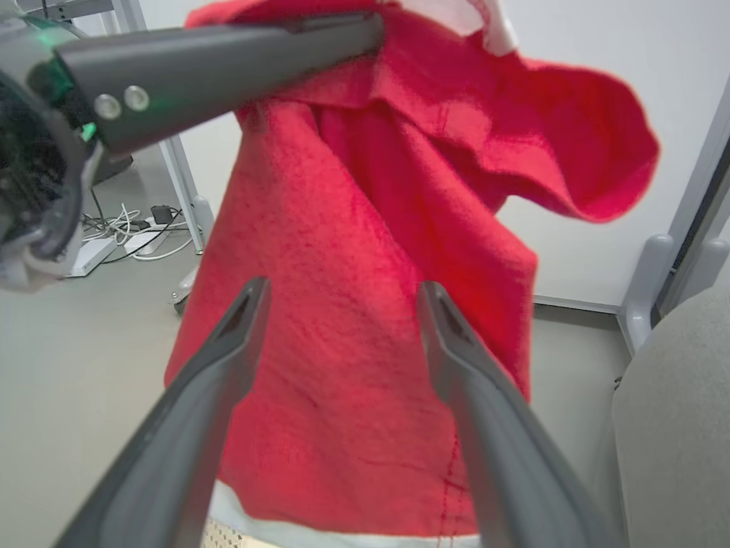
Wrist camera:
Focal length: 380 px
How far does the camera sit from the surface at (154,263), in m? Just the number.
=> 1.103
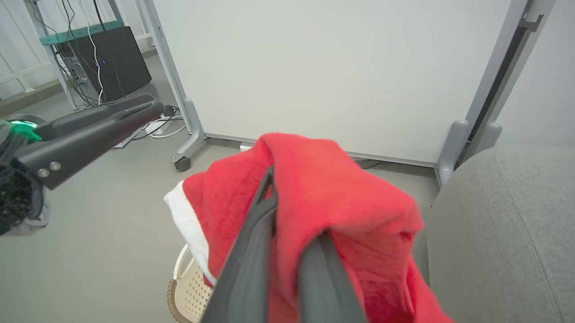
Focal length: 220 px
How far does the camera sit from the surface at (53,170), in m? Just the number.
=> 0.112
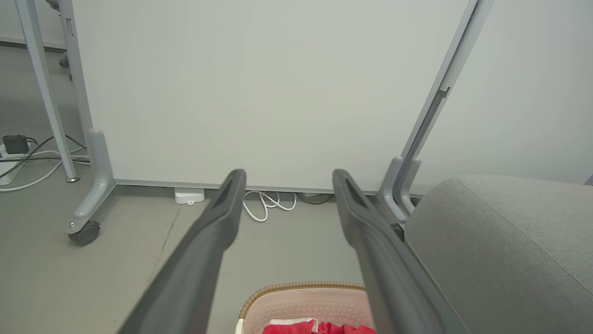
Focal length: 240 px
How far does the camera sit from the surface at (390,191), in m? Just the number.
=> 0.922
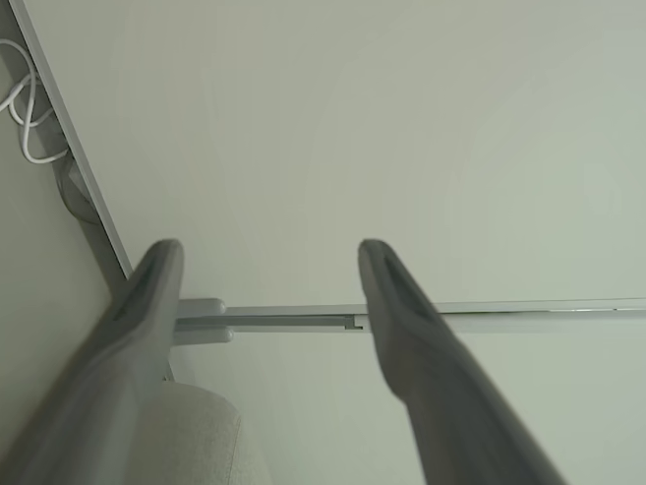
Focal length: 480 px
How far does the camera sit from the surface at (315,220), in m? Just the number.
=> 0.816
